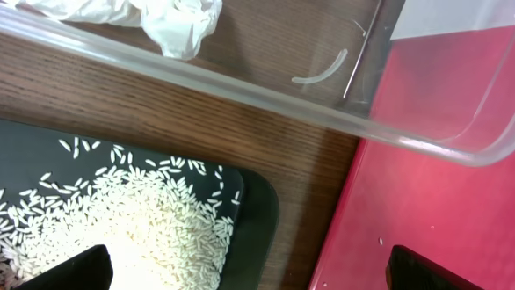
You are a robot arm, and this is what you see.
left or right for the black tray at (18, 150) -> left
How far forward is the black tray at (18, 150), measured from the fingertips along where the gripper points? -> ~0.063m
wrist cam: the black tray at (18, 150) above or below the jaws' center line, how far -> up 0.011m
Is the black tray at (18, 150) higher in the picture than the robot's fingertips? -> yes
